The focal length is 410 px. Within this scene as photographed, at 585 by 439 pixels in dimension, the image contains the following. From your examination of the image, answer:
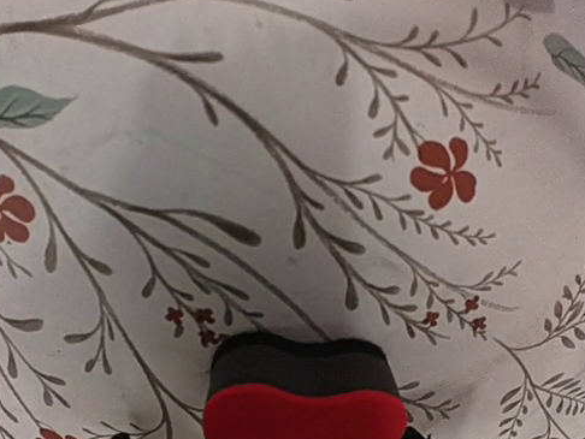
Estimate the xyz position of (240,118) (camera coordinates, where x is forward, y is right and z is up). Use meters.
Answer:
(0.068, -0.009, 0.017)

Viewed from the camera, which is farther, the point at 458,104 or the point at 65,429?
the point at 65,429

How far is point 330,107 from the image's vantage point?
0.068m

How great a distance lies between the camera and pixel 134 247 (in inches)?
2.91

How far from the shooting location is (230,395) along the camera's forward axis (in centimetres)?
6.6

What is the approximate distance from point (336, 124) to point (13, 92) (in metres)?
0.060

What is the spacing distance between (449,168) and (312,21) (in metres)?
0.036

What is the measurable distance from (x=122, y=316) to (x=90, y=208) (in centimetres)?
2.4

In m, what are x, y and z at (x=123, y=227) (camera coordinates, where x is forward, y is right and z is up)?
(0.073, -0.032, -0.001)

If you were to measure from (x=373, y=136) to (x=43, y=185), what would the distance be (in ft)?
0.204

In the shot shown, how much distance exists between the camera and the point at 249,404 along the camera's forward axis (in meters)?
0.067

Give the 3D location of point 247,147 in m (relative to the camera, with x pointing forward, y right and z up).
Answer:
(0.070, -0.008, 0.012)

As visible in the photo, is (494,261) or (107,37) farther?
(494,261)

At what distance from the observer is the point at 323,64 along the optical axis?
66 mm

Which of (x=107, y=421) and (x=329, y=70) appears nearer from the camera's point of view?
(x=329, y=70)

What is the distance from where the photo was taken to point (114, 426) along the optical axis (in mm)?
90

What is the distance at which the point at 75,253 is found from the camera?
7.3 cm

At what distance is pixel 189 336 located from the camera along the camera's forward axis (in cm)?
8.1

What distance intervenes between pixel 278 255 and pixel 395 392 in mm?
34

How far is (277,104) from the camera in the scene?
2.66 inches

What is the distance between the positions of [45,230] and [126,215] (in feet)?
0.061
